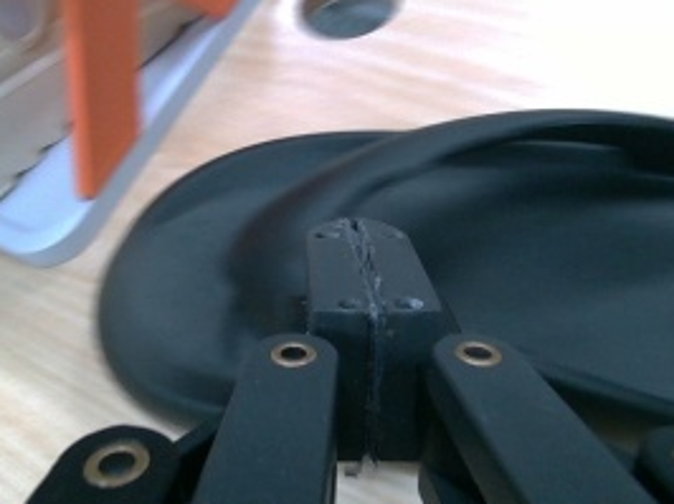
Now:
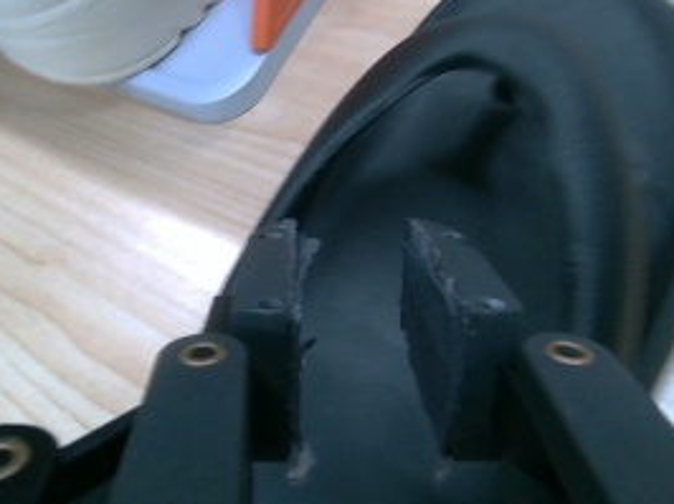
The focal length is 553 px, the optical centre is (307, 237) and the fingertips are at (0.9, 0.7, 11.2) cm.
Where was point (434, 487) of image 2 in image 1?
out of view
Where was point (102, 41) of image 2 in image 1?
out of view
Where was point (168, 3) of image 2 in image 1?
out of view
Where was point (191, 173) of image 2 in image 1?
[17, 321]
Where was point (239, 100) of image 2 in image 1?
[64, 247]
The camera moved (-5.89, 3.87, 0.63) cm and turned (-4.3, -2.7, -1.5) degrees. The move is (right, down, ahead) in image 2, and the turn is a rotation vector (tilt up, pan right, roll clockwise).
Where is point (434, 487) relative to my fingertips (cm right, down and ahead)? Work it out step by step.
Match in image 1: out of view, so can't triangulate
Depth: about 13.5 cm
Right of the camera = (x - centre x) * depth / focal length = (434 - 307) * 13.5 / 553 = 3.1 cm
Down from the camera = (y - centre y) * depth / focal length = (487 - 237) * 13.5 / 553 = 6.1 cm
Offset = (right, down, depth) - fingertips = (3.1, 6.1, 13.5) - (0.9, 0.7, 11.2) = (2.2, 5.4, 2.3) cm
Between the fingers? no
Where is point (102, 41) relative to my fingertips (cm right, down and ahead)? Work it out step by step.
Match in image 1: out of view, so can't triangulate
Depth: about 20.9 cm
Right of the camera = (x - centre x) * depth / focal length = (102 - 307) * 20.9 / 553 = -7.7 cm
Down from the camera = (y - centre y) * depth / focal length = (41 - 237) * 20.9 / 553 = -7.4 cm
Offset = (right, down, depth) - fingertips = (-7.7, -7.4, 20.9) - (0.9, 0.7, 11.2) = (-8.6, -8.1, 9.7) cm
Between the fingers? no
